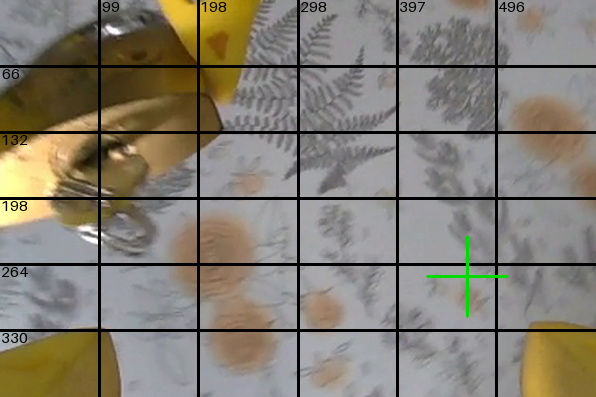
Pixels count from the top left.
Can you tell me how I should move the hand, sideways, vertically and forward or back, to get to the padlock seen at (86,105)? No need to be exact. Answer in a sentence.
Travel 4 centimeters left, 2 centimeters up and 3 centimeters forward.
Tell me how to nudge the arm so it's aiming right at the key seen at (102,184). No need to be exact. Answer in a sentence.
Adjust 4 centimeters left and 1 centimeter up.
